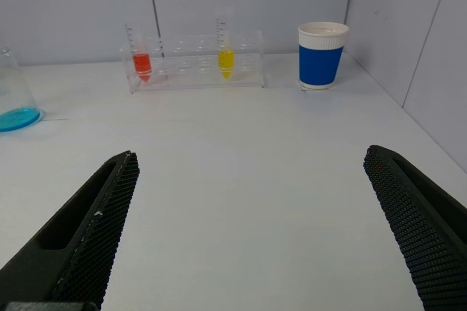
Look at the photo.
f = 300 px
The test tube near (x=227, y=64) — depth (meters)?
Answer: 0.507
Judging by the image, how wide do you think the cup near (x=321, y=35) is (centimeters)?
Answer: 6.2
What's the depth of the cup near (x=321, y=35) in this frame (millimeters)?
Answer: 440
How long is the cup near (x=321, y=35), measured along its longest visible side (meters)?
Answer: 0.108
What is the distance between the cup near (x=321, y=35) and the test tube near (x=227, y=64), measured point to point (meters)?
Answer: 0.155
